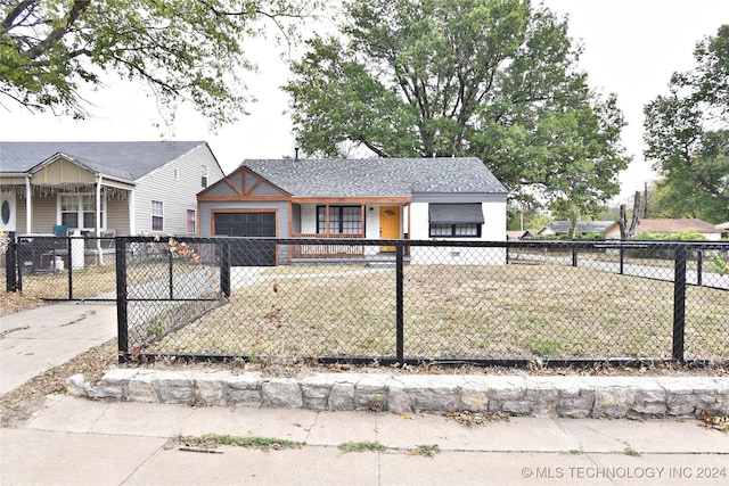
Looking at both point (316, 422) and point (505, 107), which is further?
point (505, 107)

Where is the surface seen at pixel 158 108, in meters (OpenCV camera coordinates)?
(-6.18, -4.04, 11.20)

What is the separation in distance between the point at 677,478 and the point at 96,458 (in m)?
3.17

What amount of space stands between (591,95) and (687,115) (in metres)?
8.84

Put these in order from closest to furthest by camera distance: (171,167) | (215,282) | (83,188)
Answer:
1. (215,282)
2. (83,188)
3. (171,167)

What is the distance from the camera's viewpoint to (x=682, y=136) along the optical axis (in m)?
26.4

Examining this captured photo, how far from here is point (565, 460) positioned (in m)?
2.11

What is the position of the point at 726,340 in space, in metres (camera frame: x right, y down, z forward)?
(3.75, 1.02, 3.87)

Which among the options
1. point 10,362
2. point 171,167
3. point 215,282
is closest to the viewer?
point 10,362

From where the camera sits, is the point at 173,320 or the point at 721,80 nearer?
the point at 173,320

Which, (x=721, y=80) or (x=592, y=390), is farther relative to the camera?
(x=721, y=80)

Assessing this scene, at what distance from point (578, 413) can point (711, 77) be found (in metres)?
33.6

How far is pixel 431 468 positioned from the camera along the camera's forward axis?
203 centimetres

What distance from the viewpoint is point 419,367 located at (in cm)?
301

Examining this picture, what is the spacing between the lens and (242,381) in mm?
2719

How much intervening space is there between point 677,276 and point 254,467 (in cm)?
353

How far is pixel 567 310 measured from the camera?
5.37m

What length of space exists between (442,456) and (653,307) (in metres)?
5.08

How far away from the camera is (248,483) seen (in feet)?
6.26

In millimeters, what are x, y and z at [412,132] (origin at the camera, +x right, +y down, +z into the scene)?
(2919, -6662, 22484)

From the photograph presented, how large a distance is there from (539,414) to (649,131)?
33470 mm

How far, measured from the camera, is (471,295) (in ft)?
22.6

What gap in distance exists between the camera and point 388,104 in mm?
21438
